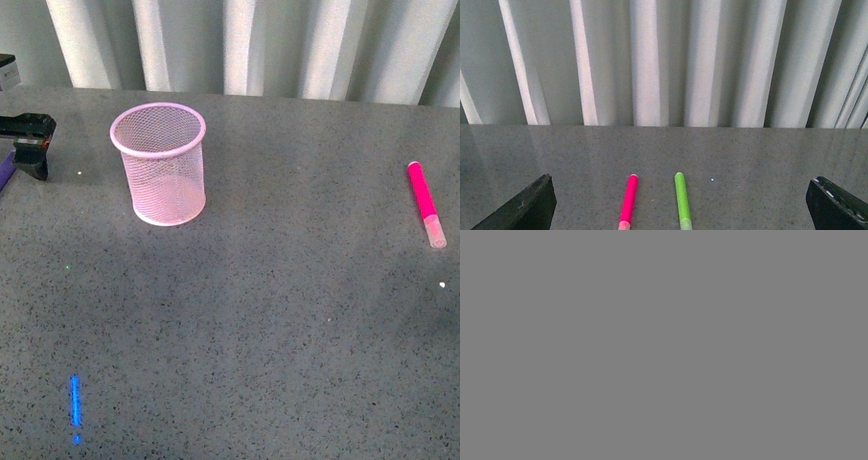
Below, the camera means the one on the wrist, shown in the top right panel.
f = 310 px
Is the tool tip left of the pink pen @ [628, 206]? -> No.
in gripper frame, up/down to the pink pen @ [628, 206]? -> 10 inches down.
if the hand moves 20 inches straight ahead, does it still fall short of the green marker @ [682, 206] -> No.
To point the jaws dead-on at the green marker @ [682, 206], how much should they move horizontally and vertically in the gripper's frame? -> 1 inch to the right, 10 inches down.
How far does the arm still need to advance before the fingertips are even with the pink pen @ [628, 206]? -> 9 inches.
